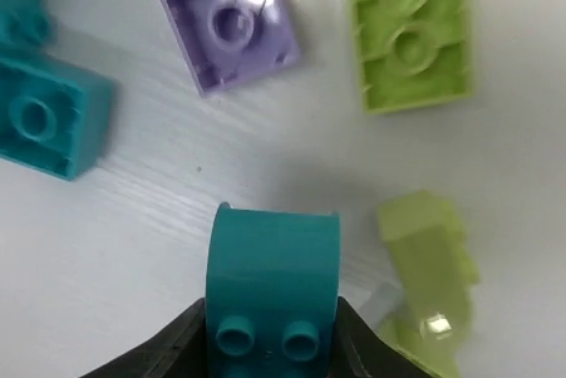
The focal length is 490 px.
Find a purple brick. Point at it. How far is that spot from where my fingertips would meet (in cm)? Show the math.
Where the fingertips would meet: pixel (270, 308), depth ≈ 14.9 cm
Purple brick: pixel (226, 10), depth ≈ 13.8 cm
Ahead = object depth − fingertip depth = 13.8 − 14.9 = -1.1 cm
Right of the fingertips ≈ -1.2 cm
Down from the fingertips ≈ -8.5 cm
Distance = √(ahead² + right² + down²) = √((-1.1)² + (-1.2)² + (-8.5)²) = 8.7 cm
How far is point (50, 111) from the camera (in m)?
0.152
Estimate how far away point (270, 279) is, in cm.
10.7
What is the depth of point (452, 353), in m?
0.198
